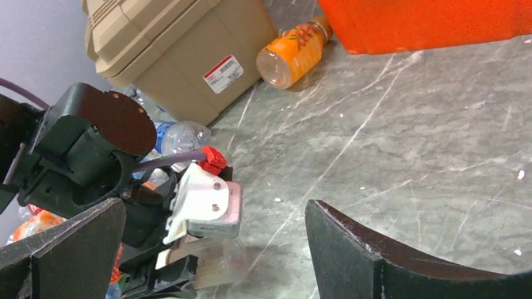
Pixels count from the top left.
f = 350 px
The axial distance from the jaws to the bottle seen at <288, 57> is 0.311 m.
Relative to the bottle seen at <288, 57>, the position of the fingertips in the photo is lower.
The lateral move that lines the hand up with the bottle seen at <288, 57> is 0.082 m right.
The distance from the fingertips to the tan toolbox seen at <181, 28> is 0.350 m.
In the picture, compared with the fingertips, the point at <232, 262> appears lower.
